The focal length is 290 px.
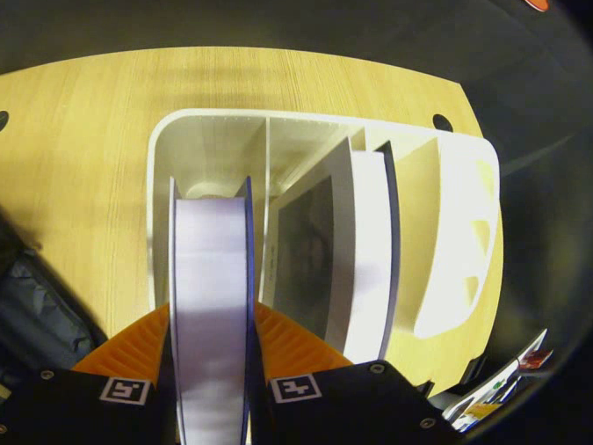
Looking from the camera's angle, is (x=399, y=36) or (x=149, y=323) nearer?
(x=149, y=323)

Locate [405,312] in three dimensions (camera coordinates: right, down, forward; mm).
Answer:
(124, 108, 275)

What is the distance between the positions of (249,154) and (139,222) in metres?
0.19

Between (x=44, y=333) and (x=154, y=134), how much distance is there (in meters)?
0.35

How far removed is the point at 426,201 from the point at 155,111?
38.4 centimetres

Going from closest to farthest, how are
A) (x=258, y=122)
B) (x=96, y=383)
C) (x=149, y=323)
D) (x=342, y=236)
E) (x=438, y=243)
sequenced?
(x=96, y=383)
(x=149, y=323)
(x=342, y=236)
(x=258, y=122)
(x=438, y=243)

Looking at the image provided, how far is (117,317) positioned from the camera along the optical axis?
0.30 meters

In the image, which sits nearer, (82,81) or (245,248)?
(245,248)

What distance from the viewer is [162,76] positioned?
35.5 cm

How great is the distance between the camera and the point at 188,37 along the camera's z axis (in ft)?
1.09

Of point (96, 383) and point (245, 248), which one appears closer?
point (96, 383)

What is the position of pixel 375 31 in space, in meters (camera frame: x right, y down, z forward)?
(0.152, -0.310, 0.327)

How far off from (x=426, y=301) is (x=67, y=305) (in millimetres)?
414

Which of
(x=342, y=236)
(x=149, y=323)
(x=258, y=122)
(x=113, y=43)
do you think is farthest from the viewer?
(x=113, y=43)

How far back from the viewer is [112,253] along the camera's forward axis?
312 mm

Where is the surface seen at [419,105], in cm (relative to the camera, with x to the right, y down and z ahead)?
(25.1, -23.0, 45.7)

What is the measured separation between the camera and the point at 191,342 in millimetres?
112

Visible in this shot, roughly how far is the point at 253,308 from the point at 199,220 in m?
0.05

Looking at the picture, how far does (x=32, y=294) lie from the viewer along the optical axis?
240 mm

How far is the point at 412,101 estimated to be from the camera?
45.2 centimetres

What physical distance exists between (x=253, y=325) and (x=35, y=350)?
0.38 meters

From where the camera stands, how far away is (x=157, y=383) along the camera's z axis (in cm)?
7.0

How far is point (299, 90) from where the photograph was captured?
1.313 feet
